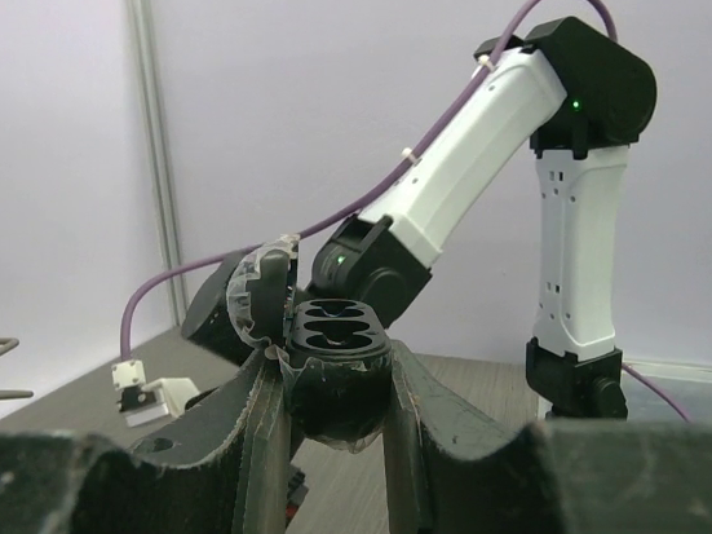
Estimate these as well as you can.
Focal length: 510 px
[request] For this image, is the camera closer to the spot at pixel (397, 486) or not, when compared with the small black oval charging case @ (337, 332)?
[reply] Yep.
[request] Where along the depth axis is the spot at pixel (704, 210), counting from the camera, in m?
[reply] 0.714
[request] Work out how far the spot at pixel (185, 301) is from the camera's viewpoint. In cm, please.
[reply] 106.1
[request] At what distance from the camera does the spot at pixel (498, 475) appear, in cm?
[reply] 4.1
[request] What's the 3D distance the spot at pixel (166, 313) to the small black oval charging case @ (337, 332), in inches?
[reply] 39.3
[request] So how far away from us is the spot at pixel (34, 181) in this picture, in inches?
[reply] 29.9
